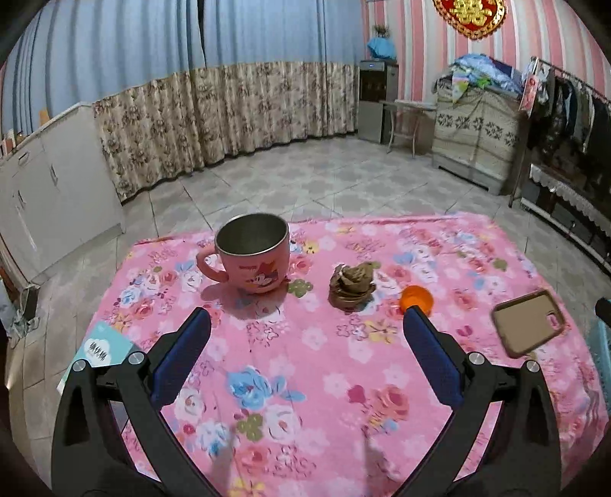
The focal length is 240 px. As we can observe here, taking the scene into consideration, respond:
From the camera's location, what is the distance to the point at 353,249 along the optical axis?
0.318 m

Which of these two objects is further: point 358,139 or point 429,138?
point 358,139

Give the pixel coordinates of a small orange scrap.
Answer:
[416,300]

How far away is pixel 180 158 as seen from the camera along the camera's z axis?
1799mm

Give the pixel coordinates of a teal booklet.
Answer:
[103,350]

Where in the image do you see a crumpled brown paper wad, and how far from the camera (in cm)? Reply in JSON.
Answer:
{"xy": [351, 285], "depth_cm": 23.4}

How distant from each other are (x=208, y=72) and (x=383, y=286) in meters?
2.154

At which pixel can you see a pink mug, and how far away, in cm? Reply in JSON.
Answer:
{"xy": [252, 260], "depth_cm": 21.7}

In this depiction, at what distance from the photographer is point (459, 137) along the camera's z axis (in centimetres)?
156.7

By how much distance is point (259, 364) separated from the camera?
7.75 inches

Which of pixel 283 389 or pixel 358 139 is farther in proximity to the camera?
pixel 358 139

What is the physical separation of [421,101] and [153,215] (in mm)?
2820

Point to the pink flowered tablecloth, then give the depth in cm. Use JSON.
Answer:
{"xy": [306, 382], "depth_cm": 18.2}

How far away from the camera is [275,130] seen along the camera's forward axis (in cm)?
227.1

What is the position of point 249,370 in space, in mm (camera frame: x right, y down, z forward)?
(-52, 117, 192)

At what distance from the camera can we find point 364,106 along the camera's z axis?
7.890 feet

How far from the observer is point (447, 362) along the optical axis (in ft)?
0.205

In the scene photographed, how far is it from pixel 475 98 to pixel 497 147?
433mm

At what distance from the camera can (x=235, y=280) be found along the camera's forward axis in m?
0.243

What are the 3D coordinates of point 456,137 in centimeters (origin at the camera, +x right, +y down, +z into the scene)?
(130.1, -91.7, 158.9)

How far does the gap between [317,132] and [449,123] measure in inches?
58.30

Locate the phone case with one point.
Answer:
(529, 329)

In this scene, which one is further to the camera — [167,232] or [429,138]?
[429,138]
